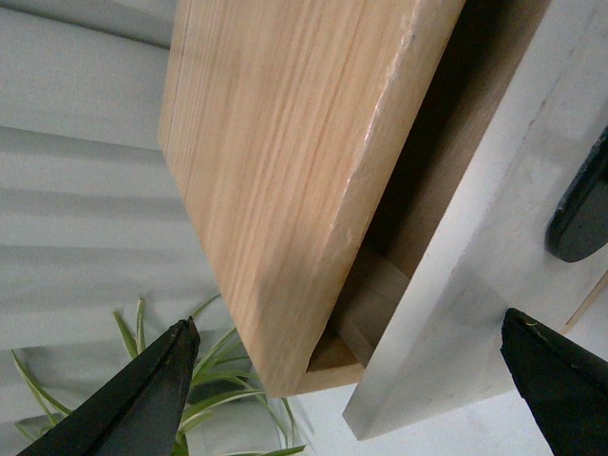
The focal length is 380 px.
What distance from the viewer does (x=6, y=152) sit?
319 mm

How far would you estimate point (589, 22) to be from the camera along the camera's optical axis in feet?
0.199

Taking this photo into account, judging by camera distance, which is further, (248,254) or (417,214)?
(417,214)

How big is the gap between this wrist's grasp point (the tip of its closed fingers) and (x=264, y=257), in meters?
0.034

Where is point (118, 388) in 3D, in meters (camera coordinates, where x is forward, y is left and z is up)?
(0.071, 0.035, -0.029)

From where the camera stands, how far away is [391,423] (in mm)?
102

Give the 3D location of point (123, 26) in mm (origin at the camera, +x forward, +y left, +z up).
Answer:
(308, 148, 170)

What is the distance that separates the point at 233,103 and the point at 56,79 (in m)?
0.227

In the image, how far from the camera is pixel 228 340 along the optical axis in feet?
1.714

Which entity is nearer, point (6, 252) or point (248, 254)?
point (248, 254)

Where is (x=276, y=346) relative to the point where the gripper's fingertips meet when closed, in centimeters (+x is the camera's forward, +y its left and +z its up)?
(1.4, 1.7, -1.3)

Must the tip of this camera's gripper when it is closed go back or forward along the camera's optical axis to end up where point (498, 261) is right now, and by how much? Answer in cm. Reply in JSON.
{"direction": "back", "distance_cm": 1.9}

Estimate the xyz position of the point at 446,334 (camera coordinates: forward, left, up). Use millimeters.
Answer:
(89, -34, -24)

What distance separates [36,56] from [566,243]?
356 millimetres

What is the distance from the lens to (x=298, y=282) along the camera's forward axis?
10.5 centimetres

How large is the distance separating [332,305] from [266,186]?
0.045 meters

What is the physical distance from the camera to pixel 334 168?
0.092 m

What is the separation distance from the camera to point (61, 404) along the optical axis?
460 mm

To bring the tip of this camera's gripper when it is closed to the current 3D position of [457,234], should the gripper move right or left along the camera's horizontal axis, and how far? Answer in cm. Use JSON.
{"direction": "right", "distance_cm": 2.2}

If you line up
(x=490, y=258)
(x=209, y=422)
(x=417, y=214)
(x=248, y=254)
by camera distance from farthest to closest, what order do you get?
(x=209, y=422) > (x=417, y=214) > (x=248, y=254) > (x=490, y=258)

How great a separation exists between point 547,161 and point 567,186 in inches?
0.53

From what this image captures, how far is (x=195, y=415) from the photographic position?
415mm

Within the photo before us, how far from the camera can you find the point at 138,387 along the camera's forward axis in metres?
0.071

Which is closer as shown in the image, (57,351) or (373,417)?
(373,417)

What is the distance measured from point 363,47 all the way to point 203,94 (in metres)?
0.131

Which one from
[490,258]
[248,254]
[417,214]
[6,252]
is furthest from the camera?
[6,252]

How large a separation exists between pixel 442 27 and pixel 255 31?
0.084 m
